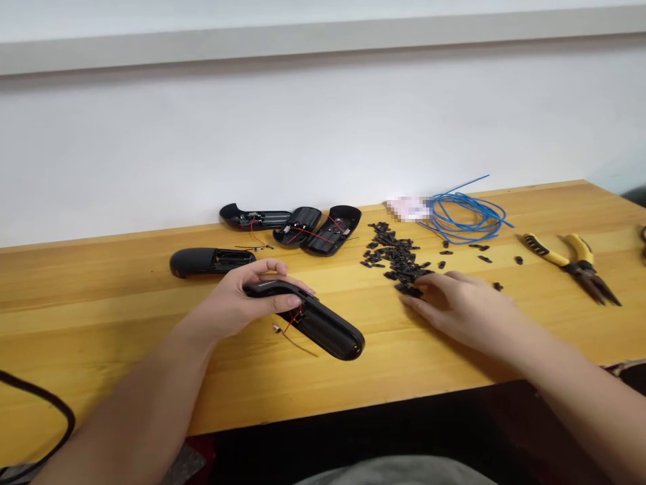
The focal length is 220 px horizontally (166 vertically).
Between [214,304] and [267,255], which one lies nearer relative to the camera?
[214,304]

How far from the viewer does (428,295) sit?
0.332 m

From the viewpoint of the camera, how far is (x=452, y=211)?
0.474 meters

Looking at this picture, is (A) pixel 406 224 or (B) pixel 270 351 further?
(A) pixel 406 224

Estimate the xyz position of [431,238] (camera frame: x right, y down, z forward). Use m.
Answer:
(0.196, -0.009, 0.414)

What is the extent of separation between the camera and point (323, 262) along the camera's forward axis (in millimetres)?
369

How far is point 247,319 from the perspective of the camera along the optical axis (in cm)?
19.9

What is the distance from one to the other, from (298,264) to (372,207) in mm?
241

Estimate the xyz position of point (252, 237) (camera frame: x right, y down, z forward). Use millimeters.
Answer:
(-137, -12, 402)

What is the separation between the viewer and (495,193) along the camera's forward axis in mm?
529

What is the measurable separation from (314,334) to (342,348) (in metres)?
0.031

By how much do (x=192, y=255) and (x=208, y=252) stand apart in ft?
0.087

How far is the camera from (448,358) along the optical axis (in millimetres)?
266

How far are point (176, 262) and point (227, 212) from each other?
146mm

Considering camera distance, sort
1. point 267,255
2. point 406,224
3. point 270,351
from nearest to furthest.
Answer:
point 270,351 < point 267,255 < point 406,224

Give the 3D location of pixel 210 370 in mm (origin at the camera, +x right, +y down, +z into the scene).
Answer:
(-139, 210, 252)

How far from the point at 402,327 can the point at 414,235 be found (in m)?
0.218

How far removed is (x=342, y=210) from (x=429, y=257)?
0.599ft

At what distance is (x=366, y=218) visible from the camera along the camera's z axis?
456 mm

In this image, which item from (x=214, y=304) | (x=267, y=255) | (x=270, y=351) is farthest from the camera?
(x=267, y=255)

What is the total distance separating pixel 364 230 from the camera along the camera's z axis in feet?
1.391

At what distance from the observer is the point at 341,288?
335mm
